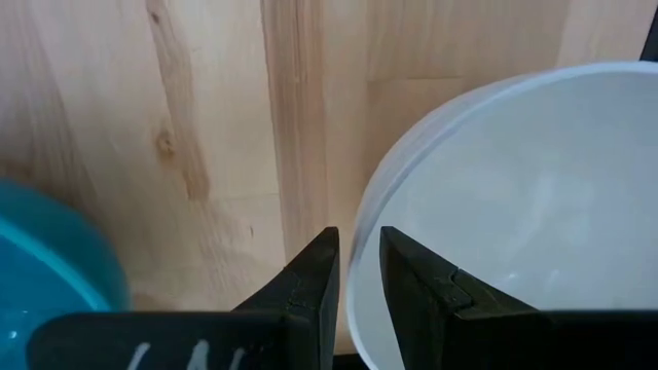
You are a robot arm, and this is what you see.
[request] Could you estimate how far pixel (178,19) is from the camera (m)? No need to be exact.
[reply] 0.14 metres
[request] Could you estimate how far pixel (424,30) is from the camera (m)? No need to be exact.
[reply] 0.15 metres
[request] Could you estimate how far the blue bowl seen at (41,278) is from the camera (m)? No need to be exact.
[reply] 0.16 metres
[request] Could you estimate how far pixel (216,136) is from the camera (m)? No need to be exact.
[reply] 0.16 metres
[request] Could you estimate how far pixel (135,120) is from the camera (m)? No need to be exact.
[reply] 0.15 metres
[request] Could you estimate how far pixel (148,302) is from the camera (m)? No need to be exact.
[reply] 0.19 metres
